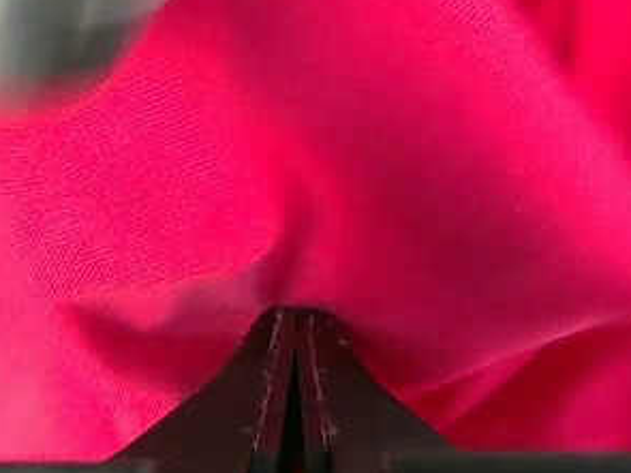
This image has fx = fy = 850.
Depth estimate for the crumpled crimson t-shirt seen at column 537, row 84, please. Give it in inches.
About 4.8 inches.
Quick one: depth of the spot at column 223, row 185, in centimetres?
About 13.0 centimetres.
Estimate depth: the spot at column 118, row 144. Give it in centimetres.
About 13.0 centimetres.
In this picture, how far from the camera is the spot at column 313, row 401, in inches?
About 4.0 inches.
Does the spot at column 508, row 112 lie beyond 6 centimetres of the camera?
Yes.
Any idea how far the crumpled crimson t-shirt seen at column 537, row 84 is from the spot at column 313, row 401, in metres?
About 0.056 metres.
